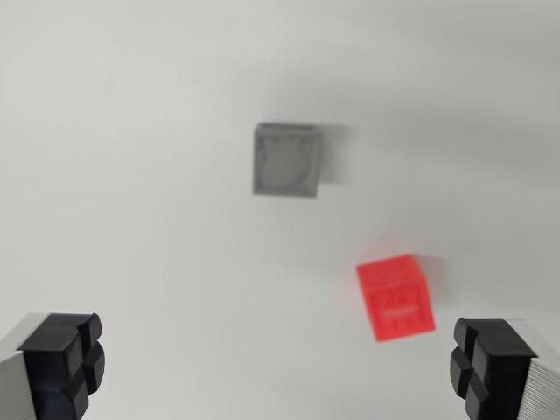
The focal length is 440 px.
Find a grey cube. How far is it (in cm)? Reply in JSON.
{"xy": [286, 148], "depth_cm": 35.5}
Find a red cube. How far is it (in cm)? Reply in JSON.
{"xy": [394, 282], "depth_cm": 39.0}
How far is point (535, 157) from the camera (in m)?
0.404
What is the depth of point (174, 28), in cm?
38.0
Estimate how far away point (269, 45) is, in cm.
38.2
